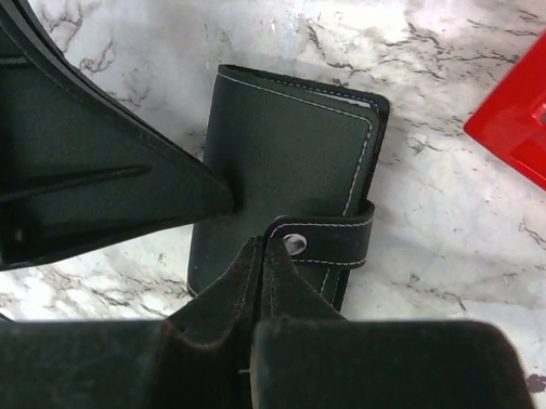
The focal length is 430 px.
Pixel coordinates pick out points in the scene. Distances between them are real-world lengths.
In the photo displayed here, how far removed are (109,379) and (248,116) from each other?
139mm

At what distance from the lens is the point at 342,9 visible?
0.16 m

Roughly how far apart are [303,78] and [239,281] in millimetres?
102

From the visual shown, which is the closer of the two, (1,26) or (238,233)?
(1,26)

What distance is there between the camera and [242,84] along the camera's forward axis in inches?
6.32

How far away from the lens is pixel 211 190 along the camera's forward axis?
0.535ft

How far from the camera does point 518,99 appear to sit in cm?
10.0

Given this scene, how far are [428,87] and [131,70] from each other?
5.67 inches

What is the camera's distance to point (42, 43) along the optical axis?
0.13 m

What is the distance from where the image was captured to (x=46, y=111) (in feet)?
0.44

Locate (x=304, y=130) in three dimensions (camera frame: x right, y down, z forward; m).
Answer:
(0.011, -0.027, 0.152)

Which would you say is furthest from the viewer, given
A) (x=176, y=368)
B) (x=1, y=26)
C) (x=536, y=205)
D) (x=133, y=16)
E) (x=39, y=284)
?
(x=39, y=284)

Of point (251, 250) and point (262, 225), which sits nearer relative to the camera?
point (251, 250)

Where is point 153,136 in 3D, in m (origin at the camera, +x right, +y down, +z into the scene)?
(-0.042, -0.024, 0.149)

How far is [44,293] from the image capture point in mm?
294

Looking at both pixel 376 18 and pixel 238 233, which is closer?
pixel 376 18

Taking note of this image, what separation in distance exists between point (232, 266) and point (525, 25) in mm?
124

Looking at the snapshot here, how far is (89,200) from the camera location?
0.15m

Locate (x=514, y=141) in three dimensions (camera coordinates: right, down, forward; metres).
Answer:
(0.065, -0.017, 0.112)

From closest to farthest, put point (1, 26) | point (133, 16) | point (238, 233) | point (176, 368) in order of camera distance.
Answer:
point (176, 368) → point (1, 26) → point (238, 233) → point (133, 16)

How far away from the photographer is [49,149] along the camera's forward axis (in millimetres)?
139

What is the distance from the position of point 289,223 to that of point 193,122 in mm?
86

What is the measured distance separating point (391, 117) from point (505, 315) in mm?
89
